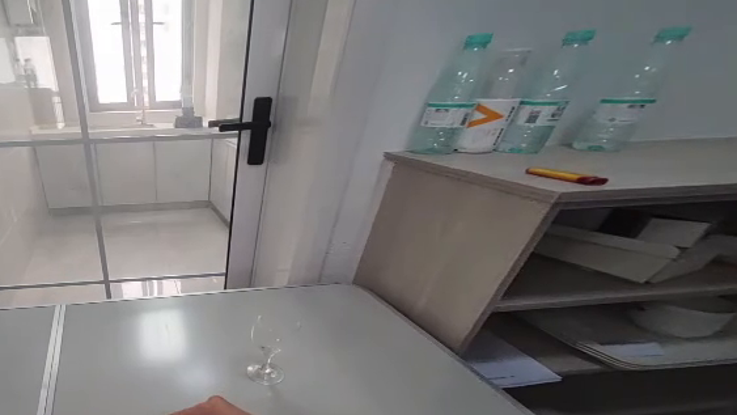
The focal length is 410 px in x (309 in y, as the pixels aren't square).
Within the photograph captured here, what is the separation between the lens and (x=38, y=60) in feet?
6.489

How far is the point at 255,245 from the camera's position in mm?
1076

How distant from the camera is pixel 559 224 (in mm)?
999

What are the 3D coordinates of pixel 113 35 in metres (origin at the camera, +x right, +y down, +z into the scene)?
(-1.545, -1.545, 2.592)

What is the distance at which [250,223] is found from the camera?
3.380 ft

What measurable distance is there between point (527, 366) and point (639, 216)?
37.9cm

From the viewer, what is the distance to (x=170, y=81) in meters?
2.848

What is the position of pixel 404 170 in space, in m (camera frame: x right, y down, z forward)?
(0.051, -0.077, 0.822)

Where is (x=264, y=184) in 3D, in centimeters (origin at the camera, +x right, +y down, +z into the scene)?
(-21.5, -8.1, 99.3)

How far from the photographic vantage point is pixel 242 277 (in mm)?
1119

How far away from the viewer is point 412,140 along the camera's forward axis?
87.3 cm

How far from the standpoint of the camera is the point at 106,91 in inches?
108.06

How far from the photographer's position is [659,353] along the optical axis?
1079 mm
